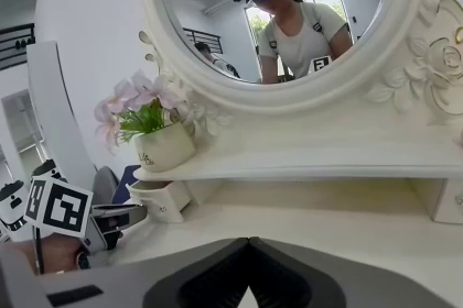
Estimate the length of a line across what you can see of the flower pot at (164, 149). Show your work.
Actual size ≈ 7.2 cm
Opposite edges: (159, 130), (171, 167)
Size in pixels = √((171 - 159)² + (167 - 130)²) = 39 px
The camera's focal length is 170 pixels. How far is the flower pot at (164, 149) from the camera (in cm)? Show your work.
Distance from the camera = focal length · actual size / size in pixels = 170 · 7.2 / 39 = 31.4 cm
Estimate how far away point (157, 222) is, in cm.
31.1
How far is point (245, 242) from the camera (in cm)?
9.9
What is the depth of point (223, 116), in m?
0.334
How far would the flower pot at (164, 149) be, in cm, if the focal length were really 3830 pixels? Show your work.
Distance from the camera = focal length · actual size / size in pixels = 3830 · 7.2 / 39 = 707.1 cm
